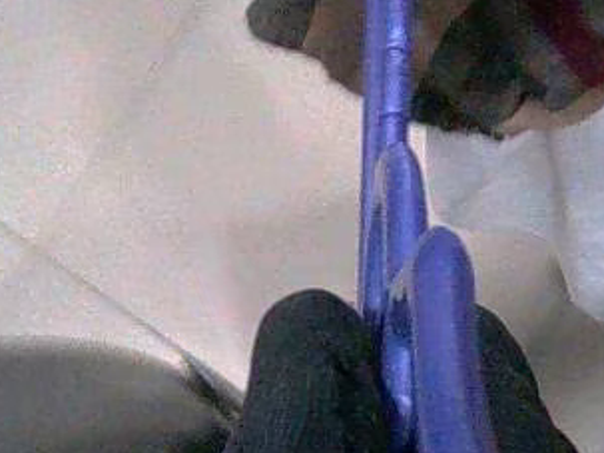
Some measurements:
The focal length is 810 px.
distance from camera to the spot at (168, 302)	83 centimeters
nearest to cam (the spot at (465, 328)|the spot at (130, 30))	The spot at (465, 328)
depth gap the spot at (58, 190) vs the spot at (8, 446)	60 centimeters
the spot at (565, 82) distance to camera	25 centimeters
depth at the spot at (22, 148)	97 centimeters
